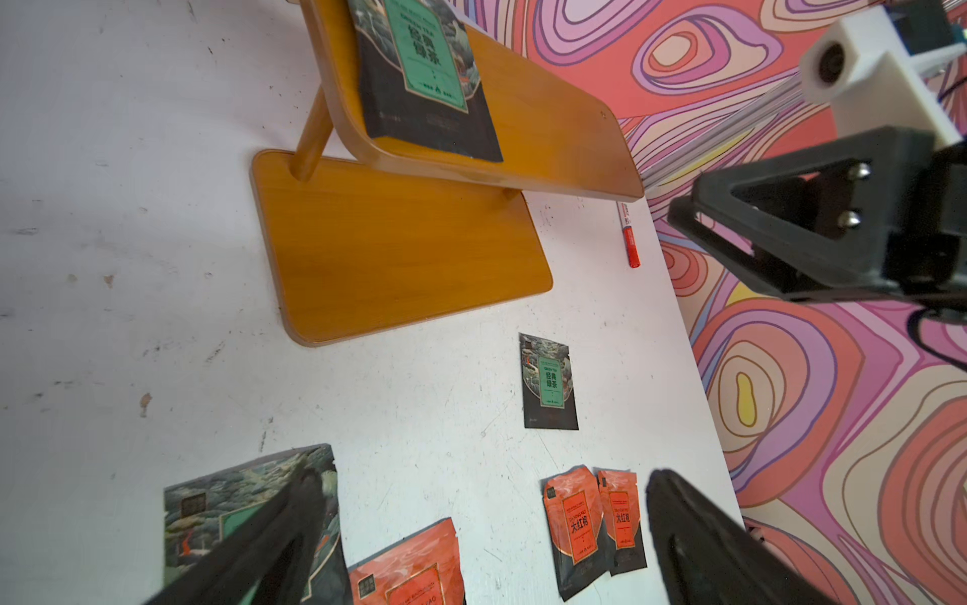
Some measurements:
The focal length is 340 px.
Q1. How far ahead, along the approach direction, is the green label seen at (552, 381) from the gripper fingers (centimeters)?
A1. 22.7 cm

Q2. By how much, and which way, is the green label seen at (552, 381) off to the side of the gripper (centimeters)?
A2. 7.3 cm right

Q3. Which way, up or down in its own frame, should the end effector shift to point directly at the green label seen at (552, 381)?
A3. down

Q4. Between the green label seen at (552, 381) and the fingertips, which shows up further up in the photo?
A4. the green label seen at (552, 381)

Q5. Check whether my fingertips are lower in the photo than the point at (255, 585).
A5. no

